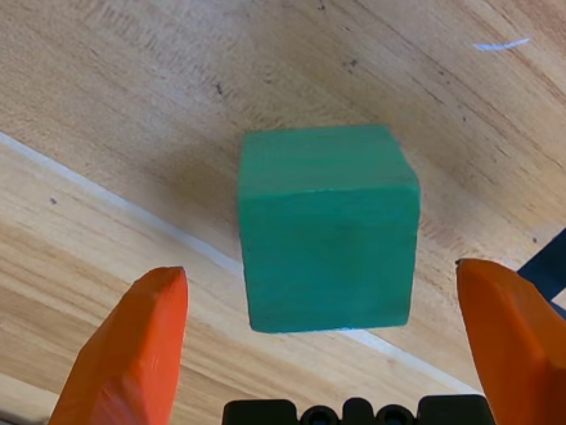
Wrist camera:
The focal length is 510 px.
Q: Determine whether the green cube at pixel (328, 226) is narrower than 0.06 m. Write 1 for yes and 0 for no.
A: 1
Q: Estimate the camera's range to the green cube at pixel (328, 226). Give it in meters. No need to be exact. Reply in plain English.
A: Around 0.11 m.
